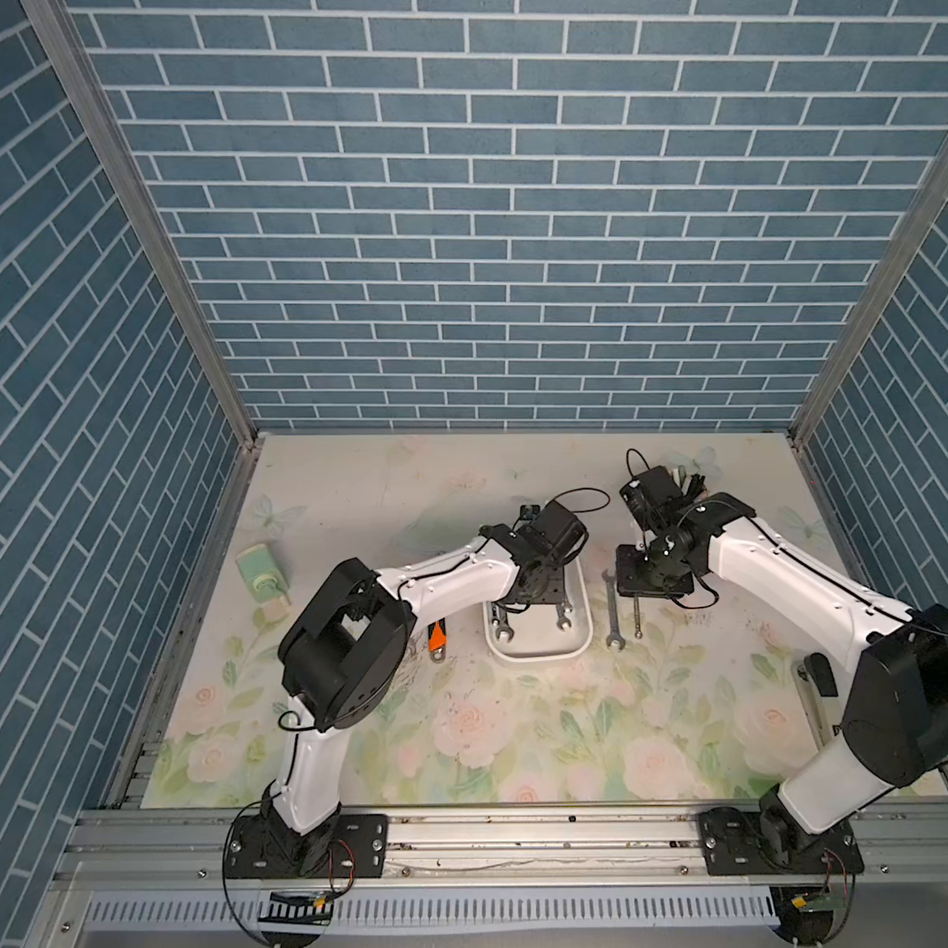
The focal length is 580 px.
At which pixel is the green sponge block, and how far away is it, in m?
(261, 574), 0.935 m
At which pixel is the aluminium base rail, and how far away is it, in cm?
(630, 850), 76.3 cm
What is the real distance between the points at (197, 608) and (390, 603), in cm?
65.8
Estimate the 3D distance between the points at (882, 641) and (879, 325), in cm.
78.9
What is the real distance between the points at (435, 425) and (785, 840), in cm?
93.3
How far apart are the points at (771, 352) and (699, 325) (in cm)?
16.7
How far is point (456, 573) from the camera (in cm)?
59.6
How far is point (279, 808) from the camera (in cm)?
63.5
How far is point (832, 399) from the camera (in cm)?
117.1
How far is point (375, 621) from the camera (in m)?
0.503
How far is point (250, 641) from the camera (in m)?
0.934
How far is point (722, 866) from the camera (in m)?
0.736
